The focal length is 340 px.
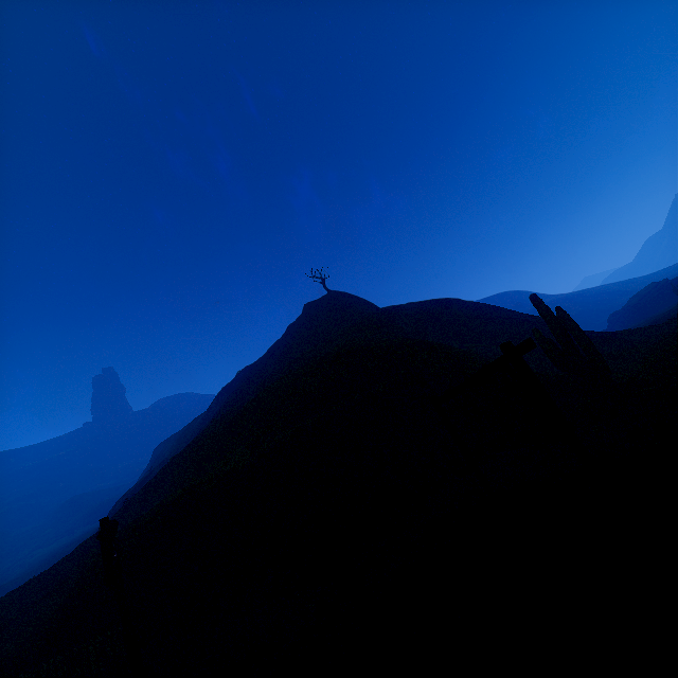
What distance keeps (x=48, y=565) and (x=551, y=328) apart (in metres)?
81.2

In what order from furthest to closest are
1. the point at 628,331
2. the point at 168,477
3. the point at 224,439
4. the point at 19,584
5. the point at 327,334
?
the point at 19,584 → the point at 327,334 → the point at 628,331 → the point at 168,477 → the point at 224,439

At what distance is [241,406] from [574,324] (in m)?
24.2

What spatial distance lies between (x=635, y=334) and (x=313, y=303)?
30873mm

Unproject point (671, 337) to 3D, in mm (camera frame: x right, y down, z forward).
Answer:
(15767, -75, 16094)

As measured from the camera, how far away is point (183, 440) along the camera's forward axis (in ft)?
172

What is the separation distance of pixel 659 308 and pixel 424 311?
6004cm

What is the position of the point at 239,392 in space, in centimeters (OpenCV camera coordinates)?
(-1077, 581, 3684)

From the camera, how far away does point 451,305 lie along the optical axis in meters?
32.4

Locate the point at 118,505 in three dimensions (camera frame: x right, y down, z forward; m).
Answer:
(-26.82, 20.26, 41.16)

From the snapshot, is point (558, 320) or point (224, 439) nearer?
point (558, 320)

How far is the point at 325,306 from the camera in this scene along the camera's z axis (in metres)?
39.7

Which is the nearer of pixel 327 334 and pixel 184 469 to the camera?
pixel 184 469

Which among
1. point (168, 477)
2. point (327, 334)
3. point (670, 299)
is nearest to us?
point (168, 477)

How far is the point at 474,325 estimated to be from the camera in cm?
3041

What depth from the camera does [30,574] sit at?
55.5 m

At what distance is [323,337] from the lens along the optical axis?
113 ft

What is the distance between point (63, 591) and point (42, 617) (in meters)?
3.98

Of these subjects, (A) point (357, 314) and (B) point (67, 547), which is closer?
(A) point (357, 314)

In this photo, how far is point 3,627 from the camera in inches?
690

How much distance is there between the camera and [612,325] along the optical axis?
236 feet

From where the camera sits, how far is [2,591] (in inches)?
2073

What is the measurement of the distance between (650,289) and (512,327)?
195 feet
